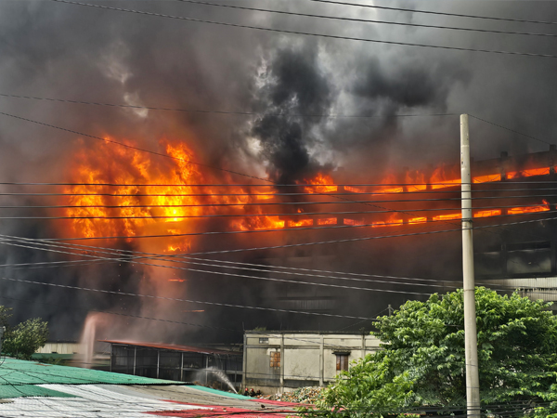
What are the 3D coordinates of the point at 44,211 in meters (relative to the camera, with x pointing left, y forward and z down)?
(32.69, 77.55, 0.33)

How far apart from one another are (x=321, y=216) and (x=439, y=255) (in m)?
17.3

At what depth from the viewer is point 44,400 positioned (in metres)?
22.6

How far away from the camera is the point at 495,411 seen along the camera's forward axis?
21.1 metres

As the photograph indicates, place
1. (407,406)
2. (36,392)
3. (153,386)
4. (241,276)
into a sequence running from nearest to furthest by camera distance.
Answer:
1. (407,406)
2. (36,392)
3. (153,386)
4. (241,276)

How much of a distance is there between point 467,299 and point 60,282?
7465 centimetres

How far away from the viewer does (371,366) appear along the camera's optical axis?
1795 cm

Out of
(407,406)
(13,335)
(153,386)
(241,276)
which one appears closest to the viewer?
(407,406)

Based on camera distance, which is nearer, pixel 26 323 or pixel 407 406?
pixel 407 406

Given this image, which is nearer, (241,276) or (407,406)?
(407,406)

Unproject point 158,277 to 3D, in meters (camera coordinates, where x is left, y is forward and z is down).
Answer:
(16.53, 77.01, 9.39)

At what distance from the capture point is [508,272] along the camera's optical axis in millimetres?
60040

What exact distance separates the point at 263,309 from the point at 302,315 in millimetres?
5765

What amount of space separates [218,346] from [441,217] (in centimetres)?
3073

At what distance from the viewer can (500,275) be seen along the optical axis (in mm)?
58679

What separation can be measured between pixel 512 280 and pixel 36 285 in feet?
196

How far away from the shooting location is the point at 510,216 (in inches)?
2422

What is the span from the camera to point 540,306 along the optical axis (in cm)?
2240

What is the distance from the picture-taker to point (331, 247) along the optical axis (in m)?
70.9

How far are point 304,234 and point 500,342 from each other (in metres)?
54.1

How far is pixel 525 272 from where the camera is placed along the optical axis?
58.8 metres

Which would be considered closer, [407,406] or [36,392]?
[407,406]

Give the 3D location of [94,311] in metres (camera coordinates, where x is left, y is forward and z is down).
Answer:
(24.58, 74.40, 13.69)
